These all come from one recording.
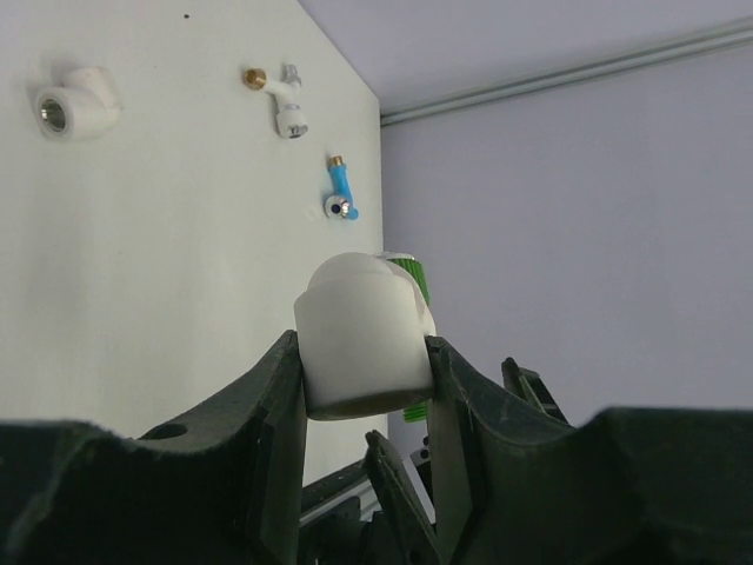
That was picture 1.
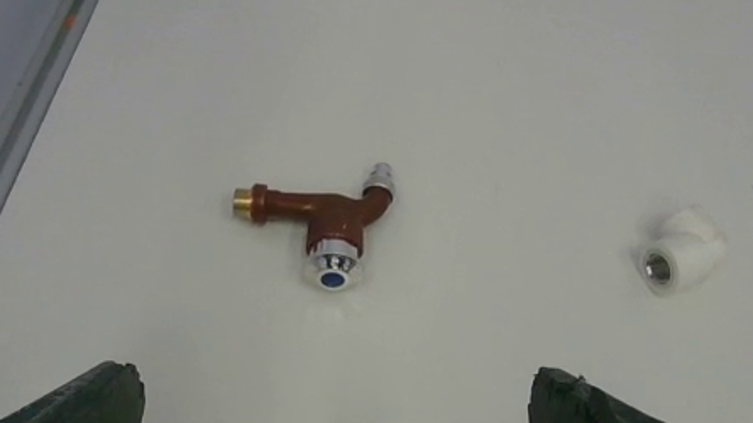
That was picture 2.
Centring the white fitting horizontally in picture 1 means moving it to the right.
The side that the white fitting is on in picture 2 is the right.
